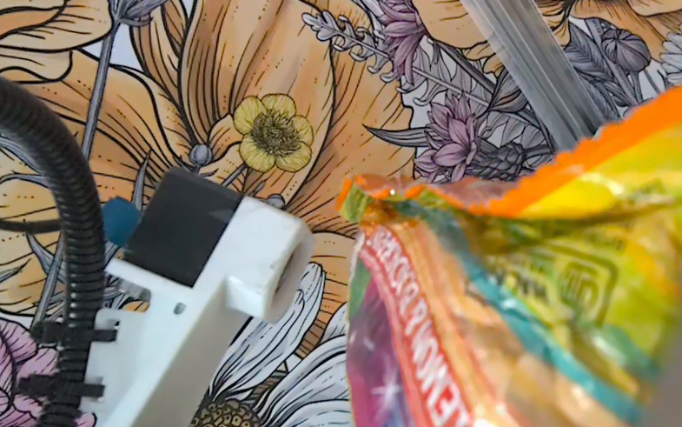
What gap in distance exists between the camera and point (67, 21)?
0.42 m

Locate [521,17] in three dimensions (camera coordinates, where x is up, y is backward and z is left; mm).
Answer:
(175, -535, -174)

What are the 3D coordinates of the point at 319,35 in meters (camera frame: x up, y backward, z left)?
(0.132, -0.483, 0.012)

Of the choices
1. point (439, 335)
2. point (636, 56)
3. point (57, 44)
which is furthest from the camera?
point (636, 56)

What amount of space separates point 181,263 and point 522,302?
0.438 ft

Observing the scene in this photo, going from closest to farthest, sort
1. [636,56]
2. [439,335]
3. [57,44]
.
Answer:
[439,335], [57,44], [636,56]

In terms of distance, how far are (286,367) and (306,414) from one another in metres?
0.05

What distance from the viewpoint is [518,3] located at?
526 mm

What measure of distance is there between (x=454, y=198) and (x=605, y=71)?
1.691 feet

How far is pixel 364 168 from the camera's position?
519 millimetres

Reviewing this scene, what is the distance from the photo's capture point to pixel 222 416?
0.51m

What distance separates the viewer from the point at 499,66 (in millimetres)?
564

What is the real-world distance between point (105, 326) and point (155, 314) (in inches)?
0.67

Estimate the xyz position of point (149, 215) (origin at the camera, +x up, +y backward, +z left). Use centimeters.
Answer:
(-0.1, -19.3, 5.3)

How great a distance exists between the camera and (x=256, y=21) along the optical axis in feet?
1.51

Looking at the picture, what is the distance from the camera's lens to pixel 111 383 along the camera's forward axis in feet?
0.63

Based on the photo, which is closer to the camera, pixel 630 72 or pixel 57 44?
pixel 57 44

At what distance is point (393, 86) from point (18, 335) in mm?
313

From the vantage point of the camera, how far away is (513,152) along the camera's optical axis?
23.25 inches

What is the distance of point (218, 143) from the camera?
0.47m

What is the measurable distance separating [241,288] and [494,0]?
1.424 feet
